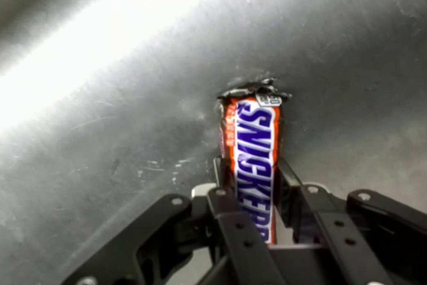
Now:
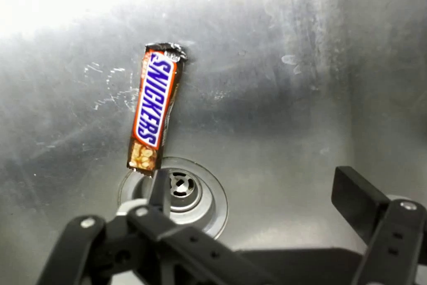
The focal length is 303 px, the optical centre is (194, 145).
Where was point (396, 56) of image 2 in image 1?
out of view
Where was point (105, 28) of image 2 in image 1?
[155, 110]
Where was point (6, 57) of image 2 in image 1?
[30, 187]
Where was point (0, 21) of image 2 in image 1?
[11, 143]
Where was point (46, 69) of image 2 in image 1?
[86, 187]
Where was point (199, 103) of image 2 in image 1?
[317, 175]
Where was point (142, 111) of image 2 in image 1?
hidden
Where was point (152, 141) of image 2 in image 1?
hidden
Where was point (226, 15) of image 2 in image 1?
[336, 38]
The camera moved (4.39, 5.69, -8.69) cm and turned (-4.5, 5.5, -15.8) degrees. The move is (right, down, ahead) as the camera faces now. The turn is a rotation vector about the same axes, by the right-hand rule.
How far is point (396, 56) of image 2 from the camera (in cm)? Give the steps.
Match in image 1: out of view, so can't triangulate
Estimated depth ~ 24.0 cm
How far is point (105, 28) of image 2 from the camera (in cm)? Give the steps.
Match in image 1: (155, 110)
Lens distortion: small
Corrected for the turn = (155, 110) rotated by (4.5, -5.5, 15.8) degrees = (139, 71)
Disparity in y = 71 - 28 = 43 px
Pixels from centre = 71 - 145 = -74 px
Depth = (focal length * move down - pixels from centre * move ahead) / disparity = (303 * 5.69 - (-74) * (-8.69)) / 43 = (1724.07 - 643.06) / 43 = 1081.01 / 43 = 25.1 cm
